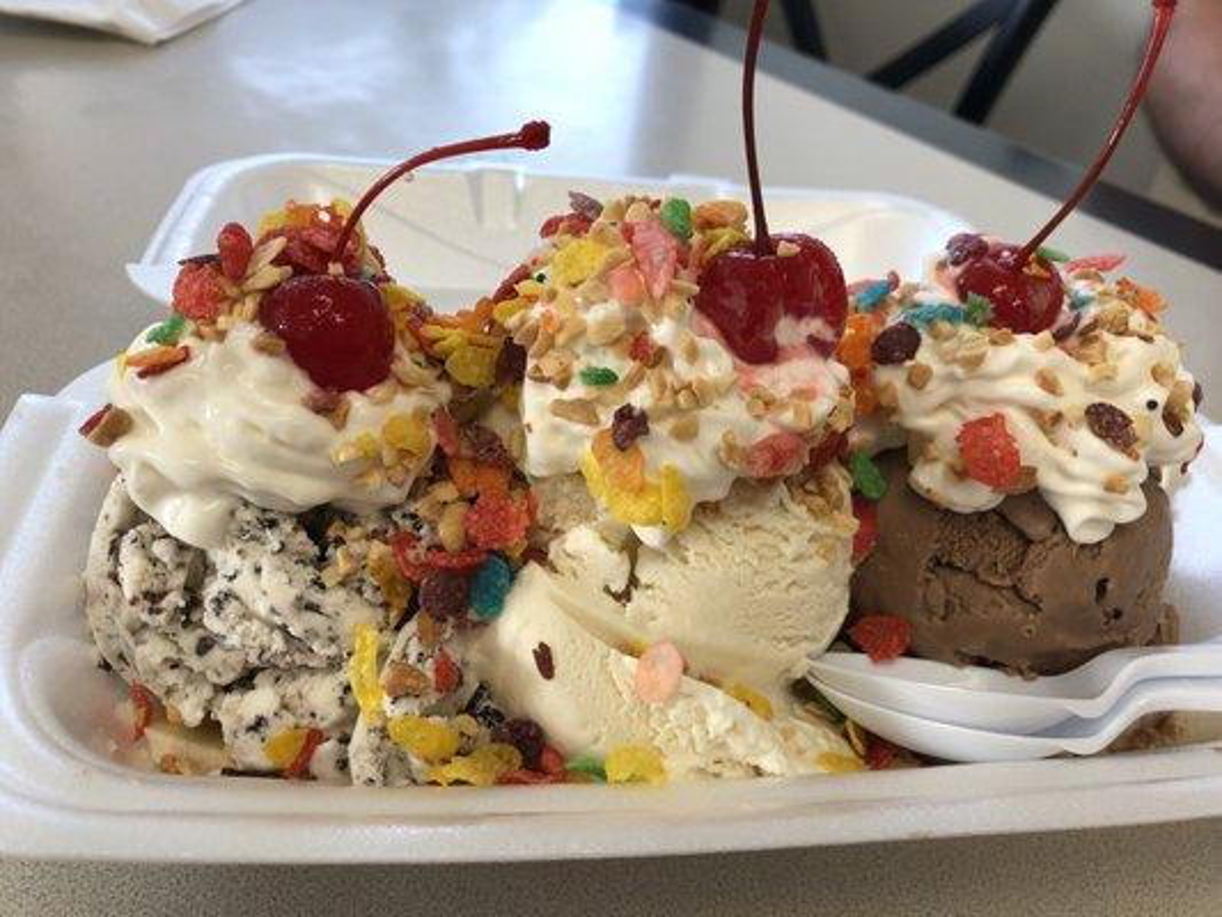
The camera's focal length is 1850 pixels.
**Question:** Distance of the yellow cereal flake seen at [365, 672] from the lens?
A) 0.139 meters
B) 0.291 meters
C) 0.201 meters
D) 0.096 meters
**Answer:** B

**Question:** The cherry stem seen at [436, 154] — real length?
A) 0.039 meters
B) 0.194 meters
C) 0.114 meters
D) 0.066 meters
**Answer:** A

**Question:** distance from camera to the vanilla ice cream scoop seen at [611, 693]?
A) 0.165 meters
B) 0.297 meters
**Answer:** B

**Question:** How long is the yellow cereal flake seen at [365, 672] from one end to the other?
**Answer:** 0.015 meters.

